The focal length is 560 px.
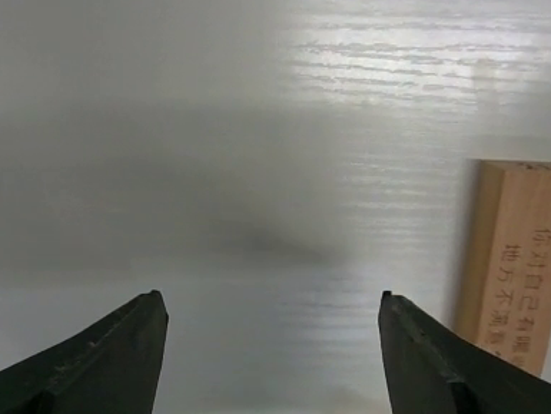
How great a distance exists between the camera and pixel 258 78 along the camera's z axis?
15.5cm

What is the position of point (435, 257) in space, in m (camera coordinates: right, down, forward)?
(0.050, 0.016, 0.173)

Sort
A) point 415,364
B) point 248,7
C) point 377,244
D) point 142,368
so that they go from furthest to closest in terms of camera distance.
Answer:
point 377,244 > point 248,7 > point 142,368 > point 415,364

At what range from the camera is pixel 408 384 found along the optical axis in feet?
0.370

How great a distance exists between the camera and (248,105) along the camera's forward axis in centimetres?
15.7

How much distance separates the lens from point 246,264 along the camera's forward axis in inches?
6.68

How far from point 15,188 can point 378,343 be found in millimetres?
119

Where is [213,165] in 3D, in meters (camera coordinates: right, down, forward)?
(-0.017, -0.012, 0.161)

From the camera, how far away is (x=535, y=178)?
6.11 inches

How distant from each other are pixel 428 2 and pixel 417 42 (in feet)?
0.035

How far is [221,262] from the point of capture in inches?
6.65

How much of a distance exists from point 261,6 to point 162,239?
7.1 centimetres

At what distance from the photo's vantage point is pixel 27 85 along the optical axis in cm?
15.2

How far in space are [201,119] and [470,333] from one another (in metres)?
0.104

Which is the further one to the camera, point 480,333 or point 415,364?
point 480,333

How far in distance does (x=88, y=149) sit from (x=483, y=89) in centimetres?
11.2

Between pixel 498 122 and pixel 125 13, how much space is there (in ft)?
0.354

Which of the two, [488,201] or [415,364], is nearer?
[415,364]

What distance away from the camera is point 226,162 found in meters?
0.161

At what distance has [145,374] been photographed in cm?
13.3

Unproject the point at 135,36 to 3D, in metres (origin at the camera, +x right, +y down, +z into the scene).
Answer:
(-0.037, -0.045, 0.151)

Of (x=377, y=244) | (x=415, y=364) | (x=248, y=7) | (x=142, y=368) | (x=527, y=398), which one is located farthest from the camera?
(x=377, y=244)

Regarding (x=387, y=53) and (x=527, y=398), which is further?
(x=387, y=53)
